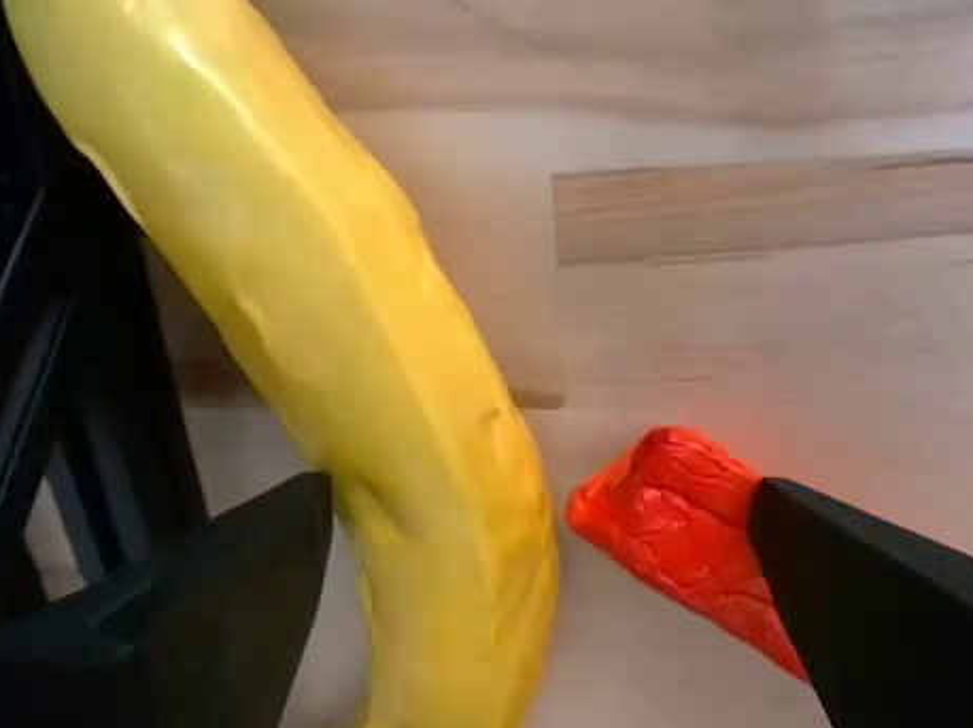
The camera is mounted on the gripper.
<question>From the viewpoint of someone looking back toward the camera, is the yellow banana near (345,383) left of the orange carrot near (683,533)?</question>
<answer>no</answer>
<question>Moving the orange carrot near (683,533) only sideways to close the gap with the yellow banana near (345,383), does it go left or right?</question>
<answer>left</answer>
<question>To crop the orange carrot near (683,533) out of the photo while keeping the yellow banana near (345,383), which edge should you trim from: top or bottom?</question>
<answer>bottom</answer>
